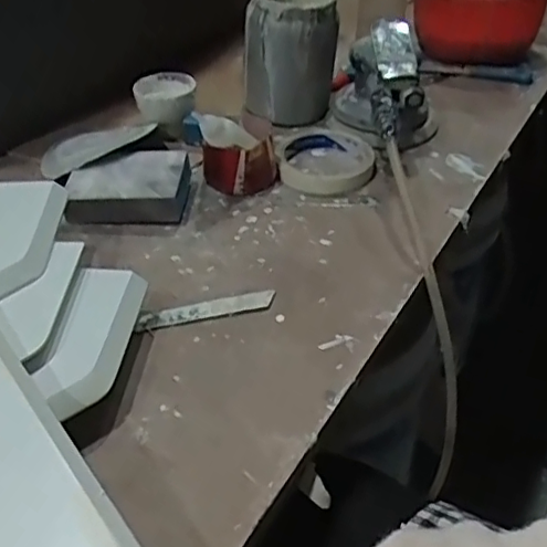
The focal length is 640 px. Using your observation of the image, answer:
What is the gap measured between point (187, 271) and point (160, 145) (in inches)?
7.69

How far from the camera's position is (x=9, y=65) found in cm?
108.4

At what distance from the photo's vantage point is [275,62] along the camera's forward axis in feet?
2.125

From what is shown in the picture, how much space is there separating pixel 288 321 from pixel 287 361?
0.128 feet

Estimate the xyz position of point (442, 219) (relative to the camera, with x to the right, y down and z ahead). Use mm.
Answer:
(146, -47, 553)

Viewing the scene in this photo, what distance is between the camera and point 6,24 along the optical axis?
103.5 centimetres

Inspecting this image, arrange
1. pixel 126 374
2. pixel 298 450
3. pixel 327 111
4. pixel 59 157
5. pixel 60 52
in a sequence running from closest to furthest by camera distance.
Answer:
pixel 298 450 → pixel 126 374 → pixel 59 157 → pixel 327 111 → pixel 60 52

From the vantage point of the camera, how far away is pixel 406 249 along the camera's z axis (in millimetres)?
522

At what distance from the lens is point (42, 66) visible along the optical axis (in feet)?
3.453

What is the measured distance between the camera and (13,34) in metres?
1.040

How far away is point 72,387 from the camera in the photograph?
1.211 feet

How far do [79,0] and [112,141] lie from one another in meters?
0.442

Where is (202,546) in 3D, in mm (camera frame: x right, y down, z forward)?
(-37, 142, 334)

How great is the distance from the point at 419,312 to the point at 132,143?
314mm

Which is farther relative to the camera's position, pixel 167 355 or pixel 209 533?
pixel 167 355

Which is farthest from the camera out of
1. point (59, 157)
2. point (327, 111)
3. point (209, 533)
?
point (327, 111)

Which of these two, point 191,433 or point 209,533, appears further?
point 191,433

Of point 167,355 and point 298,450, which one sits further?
point 167,355

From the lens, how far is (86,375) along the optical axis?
0.376 meters

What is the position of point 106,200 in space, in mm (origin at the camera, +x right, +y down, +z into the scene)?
(-138, -60, 541)

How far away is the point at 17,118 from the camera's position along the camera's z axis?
114.9 centimetres

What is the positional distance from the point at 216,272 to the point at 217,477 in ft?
0.592

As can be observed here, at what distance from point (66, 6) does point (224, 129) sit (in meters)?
0.553
